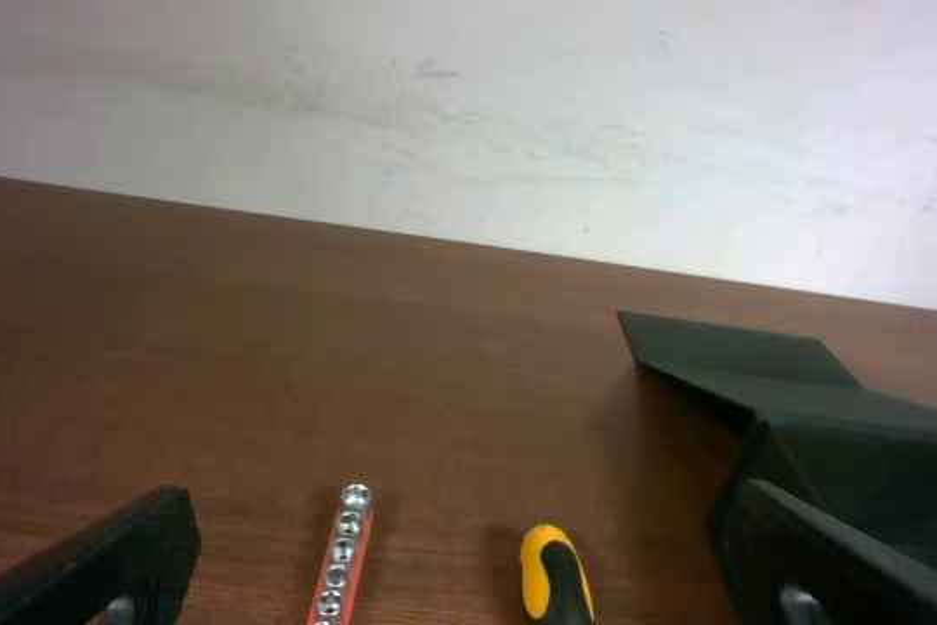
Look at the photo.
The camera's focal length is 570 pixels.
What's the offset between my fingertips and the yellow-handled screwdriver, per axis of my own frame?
right: 3.9 cm, down: 13.9 cm, forward: 9.6 cm
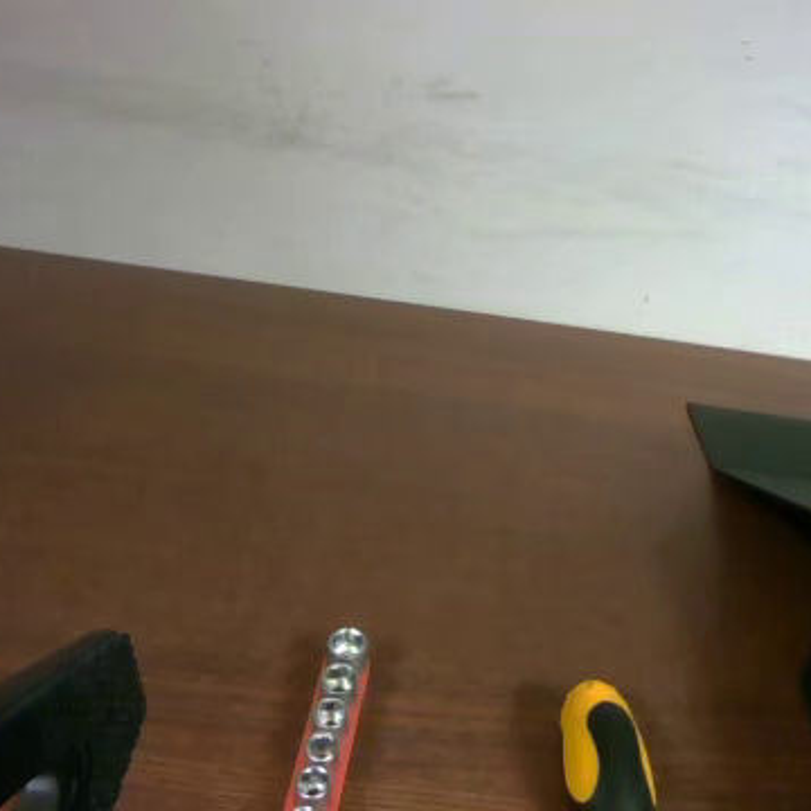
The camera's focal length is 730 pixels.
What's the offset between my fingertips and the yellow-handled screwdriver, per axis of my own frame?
right: 3.9 cm, down: 13.9 cm, forward: 9.6 cm
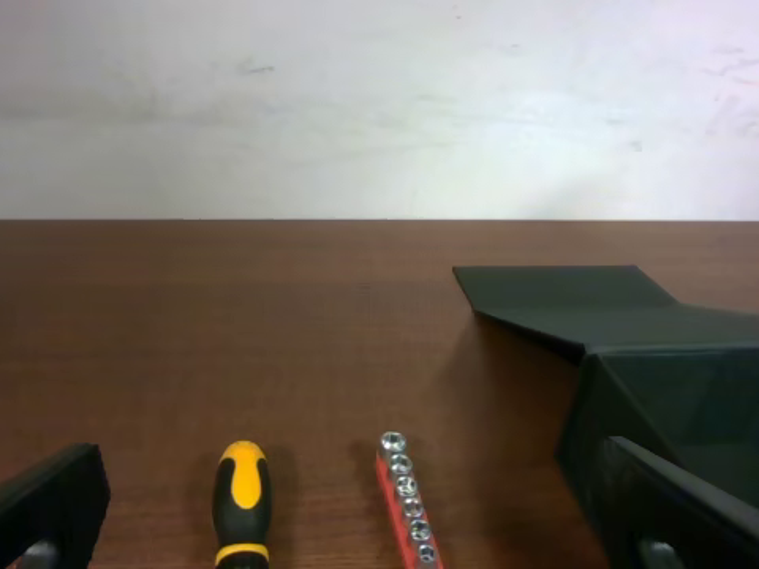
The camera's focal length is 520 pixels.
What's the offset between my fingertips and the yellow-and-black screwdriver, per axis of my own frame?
left: 5.6 cm, down: 13.4 cm, forward: 12.2 cm
